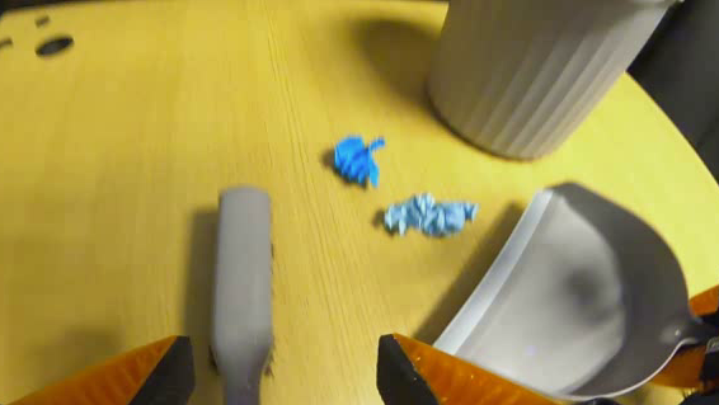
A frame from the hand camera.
<question>Who is nearer to the camera, the scraps at <428, 213> or point <369, 293>?</question>
<answer>Point <369, 293>.</answer>
